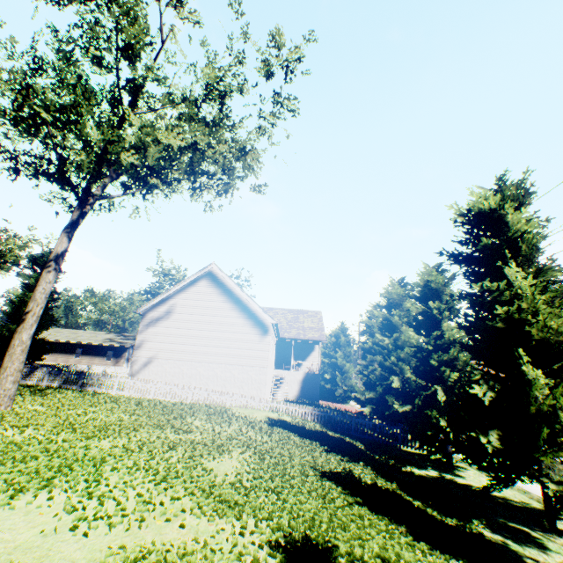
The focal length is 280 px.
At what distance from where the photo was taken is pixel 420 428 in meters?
13.5

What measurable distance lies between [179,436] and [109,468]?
3536mm

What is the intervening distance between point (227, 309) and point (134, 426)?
1220 cm

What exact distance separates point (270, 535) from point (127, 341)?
46960 millimetres

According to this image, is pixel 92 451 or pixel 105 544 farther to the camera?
pixel 92 451

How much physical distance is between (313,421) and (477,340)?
11.0 m

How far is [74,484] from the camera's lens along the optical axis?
5.59 meters

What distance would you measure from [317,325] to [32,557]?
3101 cm

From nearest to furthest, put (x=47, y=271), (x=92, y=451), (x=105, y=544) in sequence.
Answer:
1. (x=105, y=544)
2. (x=92, y=451)
3. (x=47, y=271)

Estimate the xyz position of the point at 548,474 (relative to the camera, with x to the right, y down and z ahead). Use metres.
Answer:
(7.54, 5.45, 7.95)

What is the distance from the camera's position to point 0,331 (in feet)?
82.9

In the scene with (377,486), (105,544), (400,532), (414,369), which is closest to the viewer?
(105,544)

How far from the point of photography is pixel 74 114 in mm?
11656

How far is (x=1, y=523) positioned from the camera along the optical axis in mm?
4242

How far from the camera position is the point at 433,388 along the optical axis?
1372cm

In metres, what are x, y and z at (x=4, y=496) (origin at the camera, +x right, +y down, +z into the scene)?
(-4.71, 3.67, 4.80)

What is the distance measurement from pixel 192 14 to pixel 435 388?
2204 cm

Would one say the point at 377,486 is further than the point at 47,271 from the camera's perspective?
No

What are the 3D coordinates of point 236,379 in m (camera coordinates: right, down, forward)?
(-3.31, 7.17, 20.58)

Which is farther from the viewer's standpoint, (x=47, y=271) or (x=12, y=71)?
(x=12, y=71)

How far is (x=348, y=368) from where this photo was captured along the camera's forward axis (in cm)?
4178

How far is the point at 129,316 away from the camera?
2931 inches

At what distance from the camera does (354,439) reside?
607 inches
